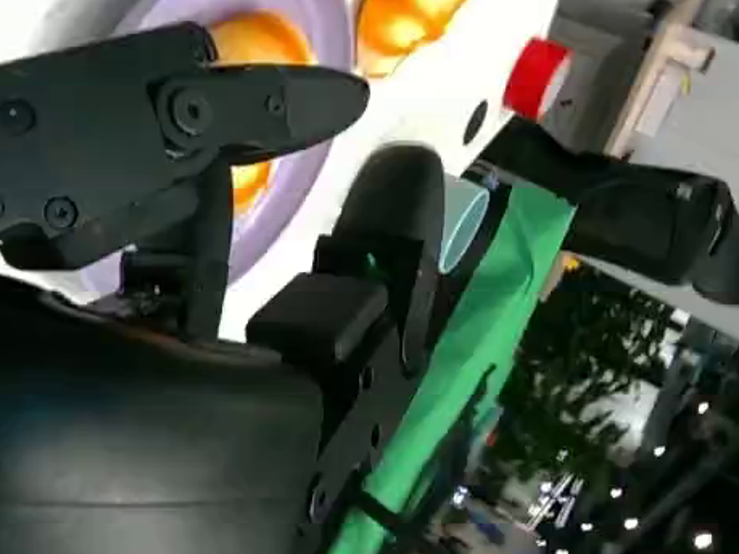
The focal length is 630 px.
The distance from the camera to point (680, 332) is 456.0 centimeters.
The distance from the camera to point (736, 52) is 212.8 centimeters.
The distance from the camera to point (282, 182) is 38.6 centimeters.
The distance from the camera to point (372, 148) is 53.1 centimeters.
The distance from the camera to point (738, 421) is 459.9 centimeters.
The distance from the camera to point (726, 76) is 215.5 centimeters.
